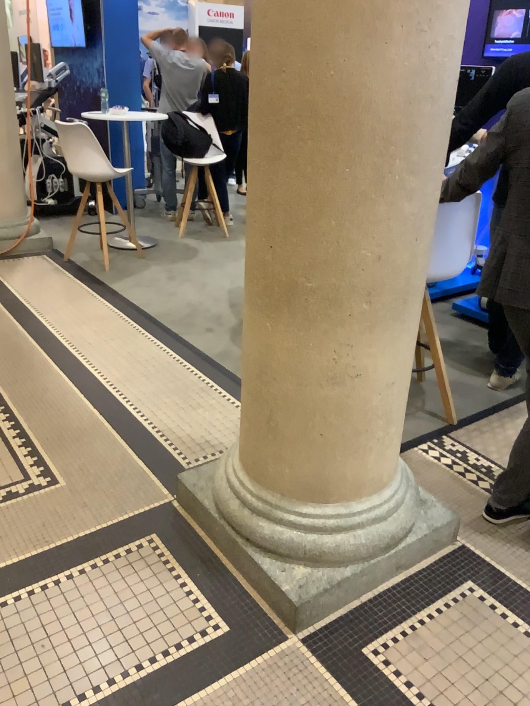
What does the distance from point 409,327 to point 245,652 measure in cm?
101

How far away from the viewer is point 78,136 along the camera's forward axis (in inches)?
178

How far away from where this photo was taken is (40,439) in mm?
2614

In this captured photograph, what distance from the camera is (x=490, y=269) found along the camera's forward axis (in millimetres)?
2016

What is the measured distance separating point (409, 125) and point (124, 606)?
1553 mm

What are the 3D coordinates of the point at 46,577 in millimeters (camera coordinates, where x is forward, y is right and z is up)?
(1936, -683, -702)

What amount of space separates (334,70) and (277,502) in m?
1.23

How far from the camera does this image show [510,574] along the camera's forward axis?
2.03m

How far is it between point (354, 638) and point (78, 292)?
129 inches

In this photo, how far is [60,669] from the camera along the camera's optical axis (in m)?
1.65

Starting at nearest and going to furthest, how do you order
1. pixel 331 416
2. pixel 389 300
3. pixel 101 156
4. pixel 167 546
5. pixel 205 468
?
pixel 389 300 → pixel 331 416 → pixel 167 546 → pixel 205 468 → pixel 101 156

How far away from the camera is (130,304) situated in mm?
4189

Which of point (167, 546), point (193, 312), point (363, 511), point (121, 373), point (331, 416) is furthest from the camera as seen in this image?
point (193, 312)

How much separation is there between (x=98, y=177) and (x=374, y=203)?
357 centimetres

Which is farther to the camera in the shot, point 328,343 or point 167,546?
point 167,546

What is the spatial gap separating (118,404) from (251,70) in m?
1.79

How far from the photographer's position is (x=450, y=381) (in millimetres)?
3299

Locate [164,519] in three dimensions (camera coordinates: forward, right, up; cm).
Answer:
(220, -36, -59)

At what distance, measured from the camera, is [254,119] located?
154 centimetres

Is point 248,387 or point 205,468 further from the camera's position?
point 205,468

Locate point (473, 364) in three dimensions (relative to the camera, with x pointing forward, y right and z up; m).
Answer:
(3.51, 1.18, -0.06)

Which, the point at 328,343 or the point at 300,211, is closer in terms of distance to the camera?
the point at 300,211

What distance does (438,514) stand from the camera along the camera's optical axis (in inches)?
83.8
